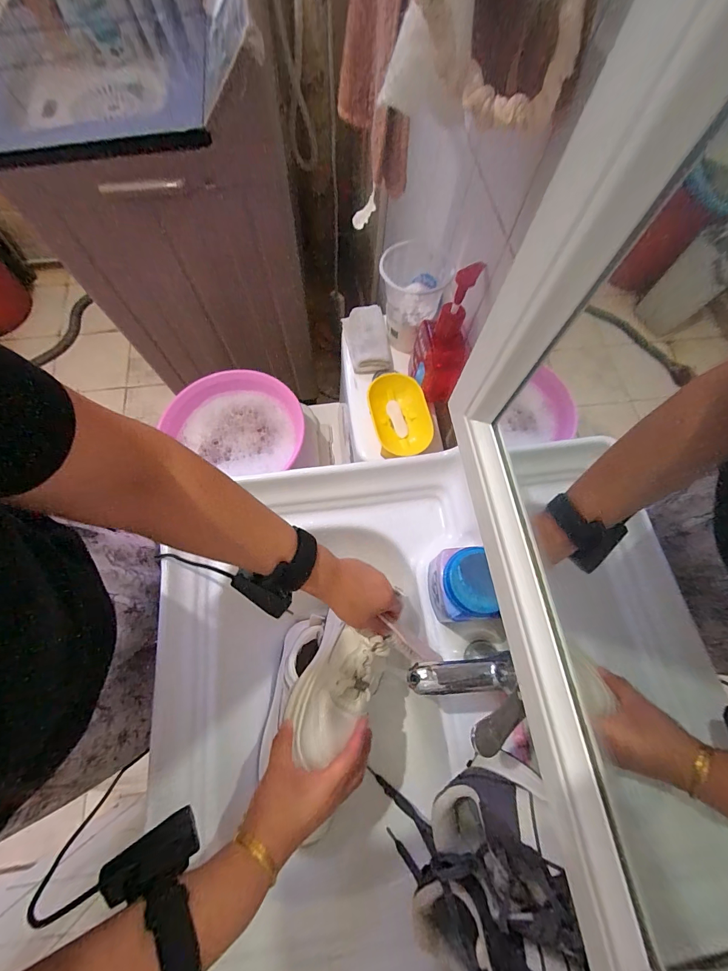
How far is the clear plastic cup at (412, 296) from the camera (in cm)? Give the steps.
Edge pixels: (409, 240), (409, 354)
Actual span ~ 20.0 cm
Span in pixels = 354 - 240 = 114 px
Focal length ~ 360 px
Distance from the camera = focal length * actual span / span in pixels = 360 * 20.0 / 114 = 63.2 cm
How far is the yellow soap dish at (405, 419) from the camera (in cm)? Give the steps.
Edge pixels: (389, 372), (412, 456)
Actual span ~ 14.5 cm
Span in pixels = sqrt((412 - 389)**2 + (456 - 372)**2) = 87 px
Distance from the camera = focal length * actual span / span in pixels = 360 * 14.5 / 87 = 60.0 cm
